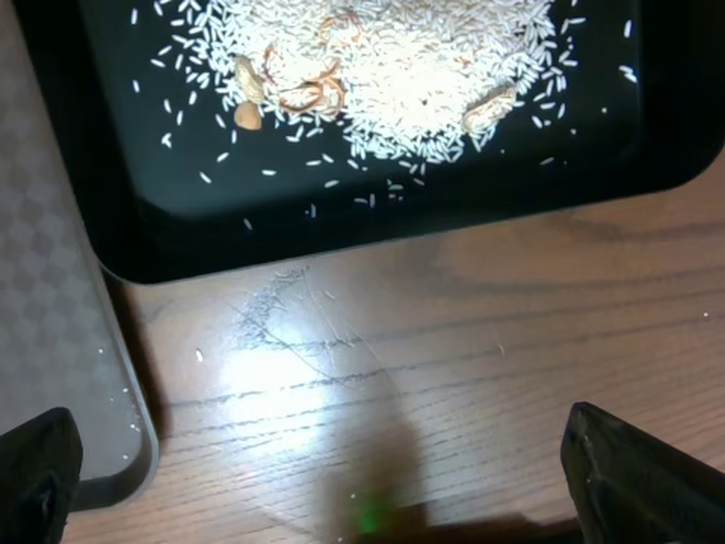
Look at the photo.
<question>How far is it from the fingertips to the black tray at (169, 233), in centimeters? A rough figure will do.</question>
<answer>About 19cm.</answer>
